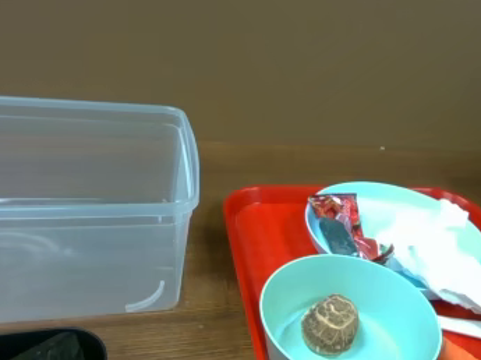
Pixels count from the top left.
Q: Of the two sideways gaps around the white tissue, is the gap to the left border the larger one?
A: yes
Q: Compared with the left side of the image, does the right side show more or less of the white tissue?
A: more
